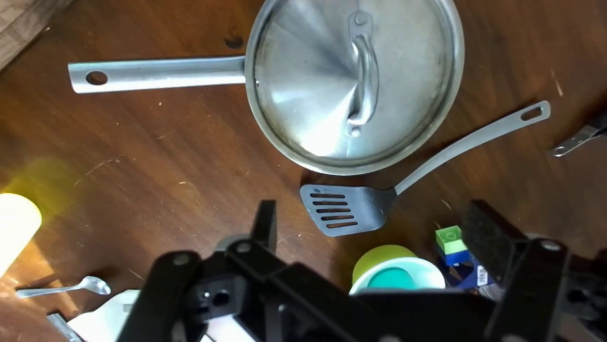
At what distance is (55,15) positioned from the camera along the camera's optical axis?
1.114 feet

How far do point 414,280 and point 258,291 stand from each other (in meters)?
0.41

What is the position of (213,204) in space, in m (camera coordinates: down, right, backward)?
(0.040, -0.118, -0.443)

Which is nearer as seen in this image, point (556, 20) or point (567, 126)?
point (556, 20)

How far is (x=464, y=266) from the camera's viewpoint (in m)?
0.48

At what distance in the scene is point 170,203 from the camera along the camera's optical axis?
43.8cm

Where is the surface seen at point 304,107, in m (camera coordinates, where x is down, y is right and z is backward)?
(-0.059, -0.001, -0.314)

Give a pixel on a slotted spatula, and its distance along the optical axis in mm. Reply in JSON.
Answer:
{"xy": [346, 209], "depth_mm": 428}

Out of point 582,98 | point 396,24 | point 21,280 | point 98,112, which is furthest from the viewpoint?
point 21,280

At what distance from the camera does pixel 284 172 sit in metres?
0.43

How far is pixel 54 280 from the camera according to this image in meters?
0.47

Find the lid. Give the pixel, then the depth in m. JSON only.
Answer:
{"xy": [308, 100], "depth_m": 0.311}

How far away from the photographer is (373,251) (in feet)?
1.60

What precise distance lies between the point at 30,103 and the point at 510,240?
17.83 inches

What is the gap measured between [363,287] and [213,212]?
0.730ft

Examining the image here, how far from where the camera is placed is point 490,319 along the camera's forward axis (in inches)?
3.06

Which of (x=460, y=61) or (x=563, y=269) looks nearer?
(x=563, y=269)

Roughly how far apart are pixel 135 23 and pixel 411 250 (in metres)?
0.45

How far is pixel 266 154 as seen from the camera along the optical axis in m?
0.42
